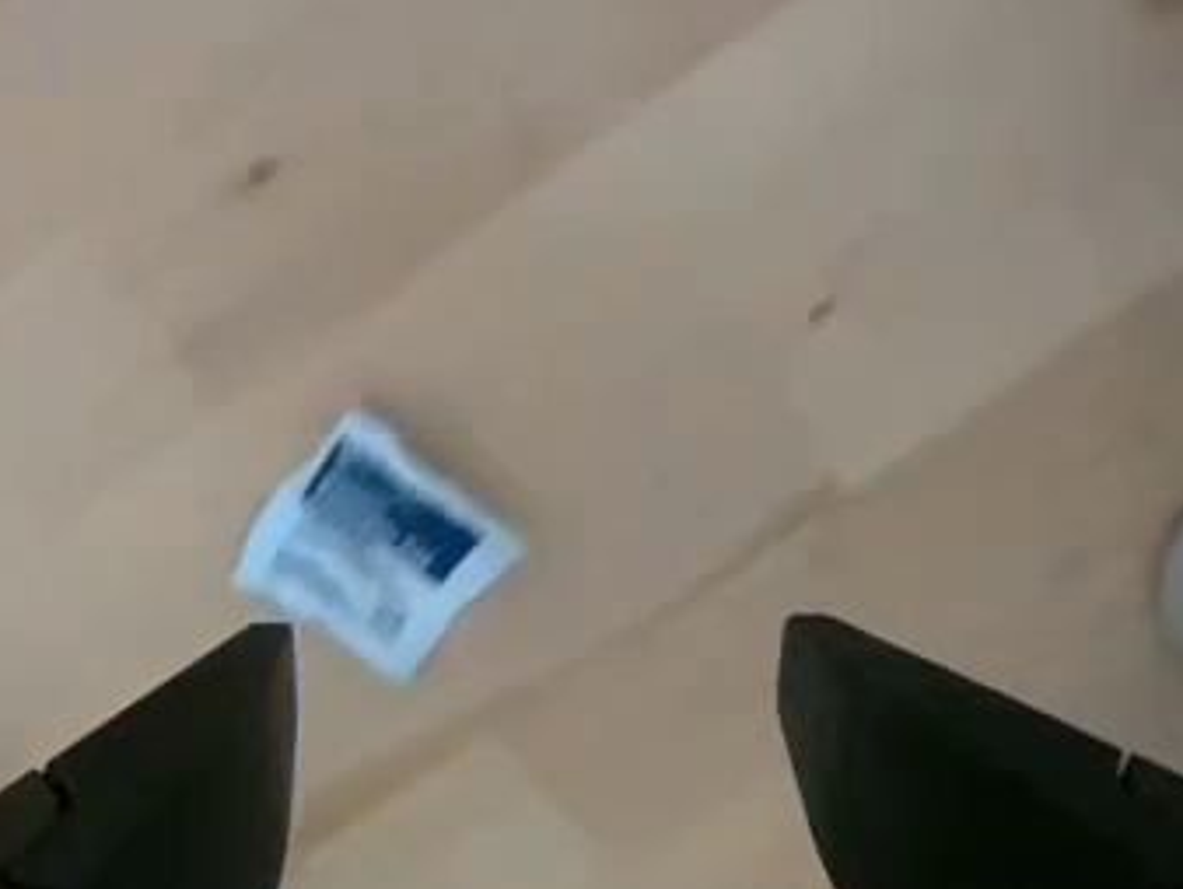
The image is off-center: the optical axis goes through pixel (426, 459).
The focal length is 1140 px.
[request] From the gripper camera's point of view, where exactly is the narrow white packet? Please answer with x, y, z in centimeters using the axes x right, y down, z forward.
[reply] (-0.9, 2.0, 24.1)
